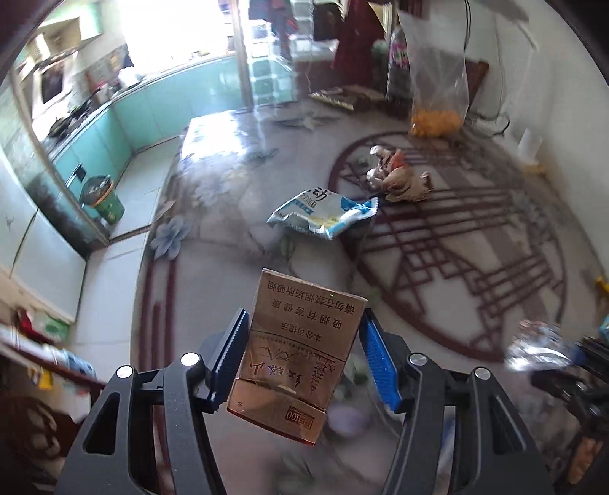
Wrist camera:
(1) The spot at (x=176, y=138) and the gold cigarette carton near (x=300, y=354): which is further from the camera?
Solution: the spot at (x=176, y=138)
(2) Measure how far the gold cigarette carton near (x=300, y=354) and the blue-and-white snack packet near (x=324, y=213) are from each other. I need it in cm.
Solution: About 17.7 cm, straight-line.
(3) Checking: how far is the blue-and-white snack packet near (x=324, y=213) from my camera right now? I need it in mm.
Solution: 255 mm.
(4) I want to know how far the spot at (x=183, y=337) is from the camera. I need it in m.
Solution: Maybe 0.190 m.
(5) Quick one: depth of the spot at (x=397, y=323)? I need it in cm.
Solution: The camera is 19.2 cm from the spot at (x=397, y=323).
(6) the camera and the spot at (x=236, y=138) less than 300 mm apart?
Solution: No.
